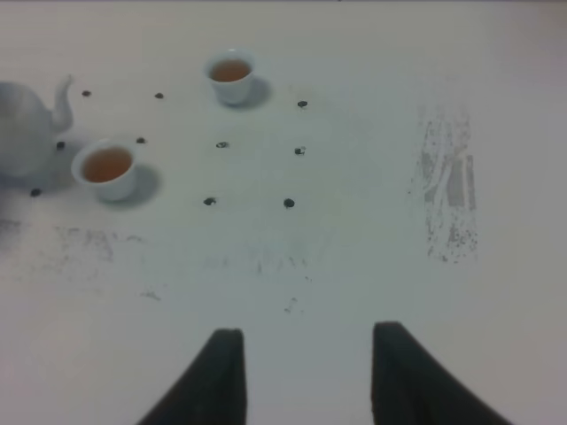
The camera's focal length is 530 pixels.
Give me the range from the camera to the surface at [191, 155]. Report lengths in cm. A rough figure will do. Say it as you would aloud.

Fifty-two centimetres

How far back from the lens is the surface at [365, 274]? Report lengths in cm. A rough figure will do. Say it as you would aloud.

Forty-two centimetres

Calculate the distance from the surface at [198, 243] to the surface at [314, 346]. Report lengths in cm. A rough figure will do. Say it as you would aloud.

Fourteen centimetres

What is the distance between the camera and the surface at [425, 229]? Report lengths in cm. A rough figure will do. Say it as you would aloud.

Forty-four centimetres

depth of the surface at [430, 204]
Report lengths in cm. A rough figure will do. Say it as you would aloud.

Forty-six centimetres

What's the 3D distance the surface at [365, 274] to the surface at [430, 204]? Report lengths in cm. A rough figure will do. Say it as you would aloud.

Nine centimetres

